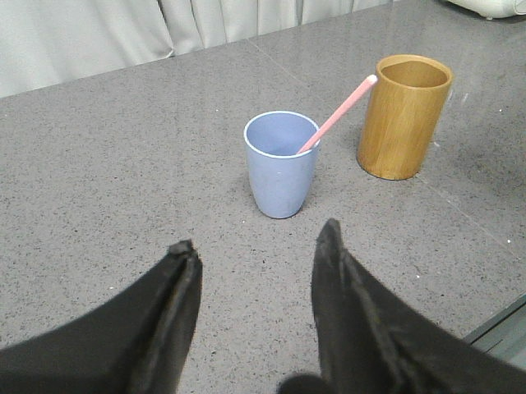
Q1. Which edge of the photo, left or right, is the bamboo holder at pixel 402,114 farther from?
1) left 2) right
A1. 1)

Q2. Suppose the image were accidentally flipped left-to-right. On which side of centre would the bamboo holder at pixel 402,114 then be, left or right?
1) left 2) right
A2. 1)

